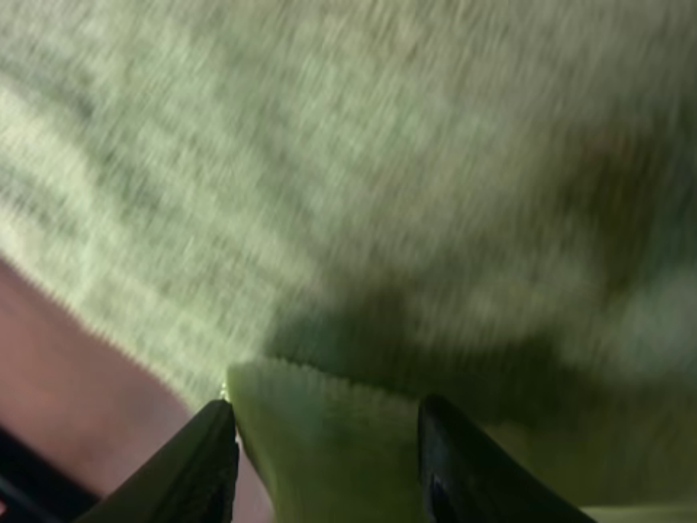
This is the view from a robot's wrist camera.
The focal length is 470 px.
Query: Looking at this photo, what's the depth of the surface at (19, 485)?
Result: The surface at (19, 485) sits about 256 mm away.
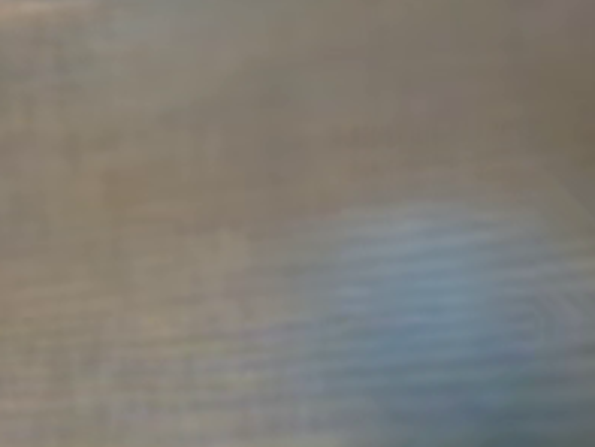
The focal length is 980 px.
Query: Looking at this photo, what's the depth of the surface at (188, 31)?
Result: The surface at (188, 31) sits about 297 mm away.
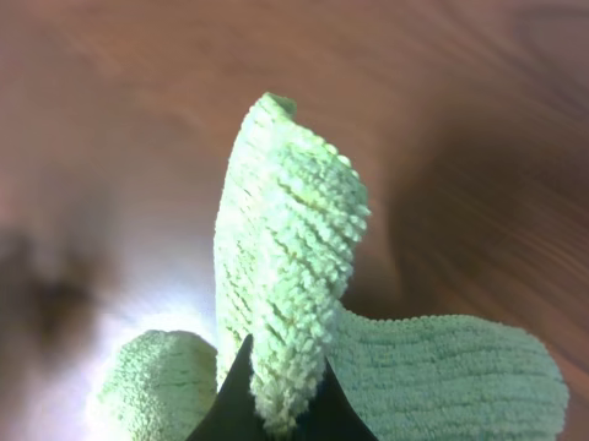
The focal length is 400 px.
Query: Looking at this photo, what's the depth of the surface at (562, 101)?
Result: The surface at (562, 101) sits about 340 mm away.
